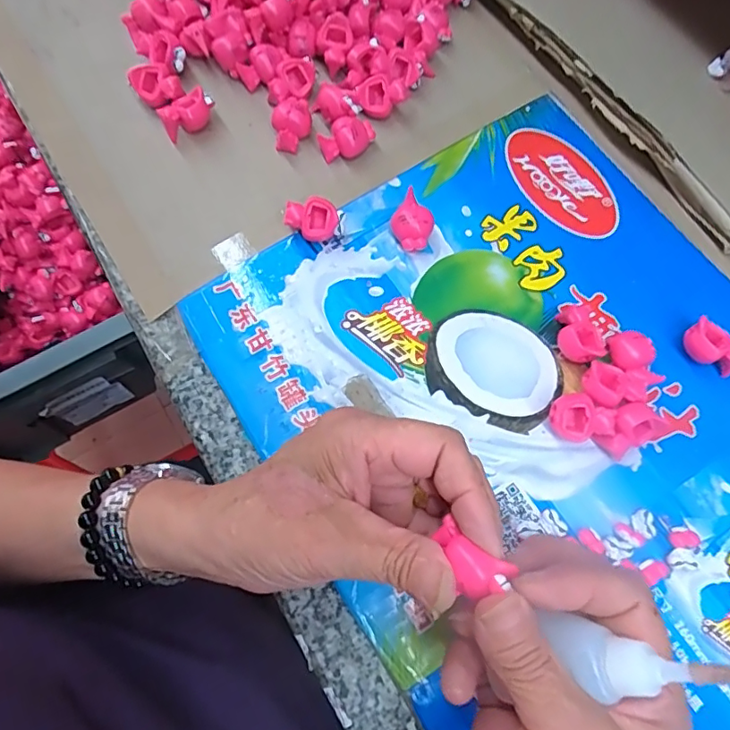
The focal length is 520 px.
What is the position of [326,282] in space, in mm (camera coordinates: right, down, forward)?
(-24, -51, 321)

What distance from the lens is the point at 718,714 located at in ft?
0.824

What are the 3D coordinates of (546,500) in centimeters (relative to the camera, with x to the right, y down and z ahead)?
(9.8, 7.3, 28.1)

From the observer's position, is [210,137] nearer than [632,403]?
No

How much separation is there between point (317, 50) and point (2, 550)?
35.5cm

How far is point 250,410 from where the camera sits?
0.988 feet

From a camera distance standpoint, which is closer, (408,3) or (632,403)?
(632,403)

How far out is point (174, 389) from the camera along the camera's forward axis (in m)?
0.309

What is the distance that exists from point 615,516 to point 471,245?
18.0cm

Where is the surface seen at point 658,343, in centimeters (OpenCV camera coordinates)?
(17.5, -1.2, 31.0)

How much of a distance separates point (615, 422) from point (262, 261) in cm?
22.4

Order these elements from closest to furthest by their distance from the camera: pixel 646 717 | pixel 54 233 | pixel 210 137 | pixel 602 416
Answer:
pixel 646 717 < pixel 602 416 < pixel 210 137 < pixel 54 233

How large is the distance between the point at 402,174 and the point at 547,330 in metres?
0.141

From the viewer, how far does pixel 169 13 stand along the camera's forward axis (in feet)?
1.182

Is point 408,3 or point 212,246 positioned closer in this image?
point 212,246

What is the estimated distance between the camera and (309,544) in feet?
0.629

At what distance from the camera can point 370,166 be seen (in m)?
0.350

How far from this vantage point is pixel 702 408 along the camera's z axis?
29.8 cm

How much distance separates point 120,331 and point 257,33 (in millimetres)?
238

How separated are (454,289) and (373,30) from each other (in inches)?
7.76

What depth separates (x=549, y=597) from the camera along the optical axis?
0.183 meters

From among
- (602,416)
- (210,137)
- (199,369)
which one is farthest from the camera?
(210,137)

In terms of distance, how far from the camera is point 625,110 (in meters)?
0.342
